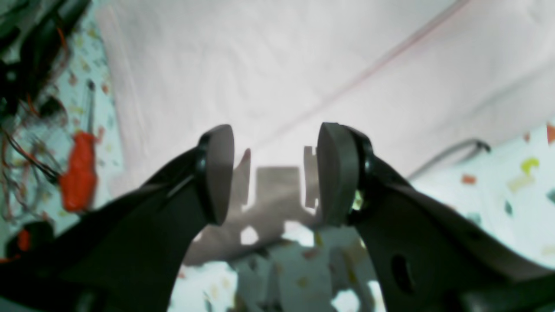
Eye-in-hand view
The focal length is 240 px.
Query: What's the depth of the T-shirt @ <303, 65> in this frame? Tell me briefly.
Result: Estimated at 20.5 cm.
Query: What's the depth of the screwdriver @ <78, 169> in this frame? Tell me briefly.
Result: Estimated at 22.6 cm.
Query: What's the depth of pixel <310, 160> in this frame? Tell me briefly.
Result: Estimated at 18.6 cm.
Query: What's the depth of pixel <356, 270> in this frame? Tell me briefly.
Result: Estimated at 16.1 cm.
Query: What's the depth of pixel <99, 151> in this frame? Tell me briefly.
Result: Estimated at 24.8 cm.
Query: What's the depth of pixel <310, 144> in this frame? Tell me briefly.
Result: Estimated at 18.8 cm.
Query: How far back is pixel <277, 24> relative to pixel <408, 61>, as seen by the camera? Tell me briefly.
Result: Around 4.8 cm deeper.
